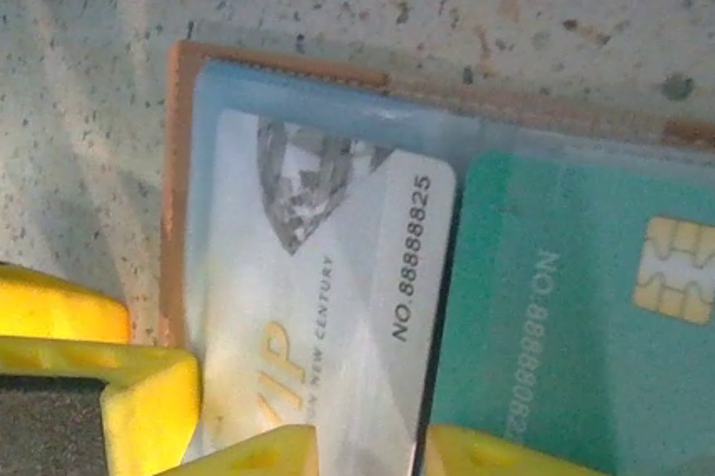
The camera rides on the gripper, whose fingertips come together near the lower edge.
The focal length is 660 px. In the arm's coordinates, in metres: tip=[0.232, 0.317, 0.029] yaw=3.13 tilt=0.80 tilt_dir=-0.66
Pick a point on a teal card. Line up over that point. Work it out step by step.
Teal card: pixel (627, 361)
Spot straight below the gripper: (415, 437)
Gap right in the picture ≈ 0.032 m
Gap up in the picture ≈ 0.016 m
Picture right, in the arm's axes = (cos(yaw), sin(yaw)) = (cos(3.13), sin(3.13)) = (-1.000, 0.012)
Picture up, in the arm's axes = (-sin(yaw), cos(yaw)) = (-0.012, -1.000)
Move = gap right × picture right + gap up × picture up = 0.032 × (-1.000, 0.012) + 0.016 × (-0.012, -1.000) = (-0.032, -0.016) m
Goal = tip + move = (0.232, 0.317) + (-0.032, -0.016) = (0.200, 0.301) m
Distance to move = √((-0.032)² + (-0.016)²) = 0.036 m
Already lined up (within 0.02 m)? 0.036 ≥ 0.02, so no
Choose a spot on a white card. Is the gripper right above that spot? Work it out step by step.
White card: pixel (328, 293)
Spot straight below the gripper: (415, 437)
Gap right in the picture ≈ -0.016 m
Gap up in the picture ≈ 0.022 m
Picture right, in the arm's axes = (cos(yaw), sin(yaw)) = (cos(3.13), sin(3.13)) = (-1.000, 0.012)
Picture up, in the arm's axes = (-sin(yaw), cos(yaw)) = (-0.012, -1.000)
Move = gap right × picture right + gap up × picture up = -0.016 × (-1.000, 0.012) + 0.022 × (-0.012, -1.000) = (0.016, -0.022) m
Goal = tip + move = (0.232, 0.317) + (0.016, -0.022) = (0.248, 0.295) m
Distance to move = √(0.016² + (-0.022)²) = 0.027 m
Lined up (within 0.02 m)? 0.027 ≥ 0.02, so no
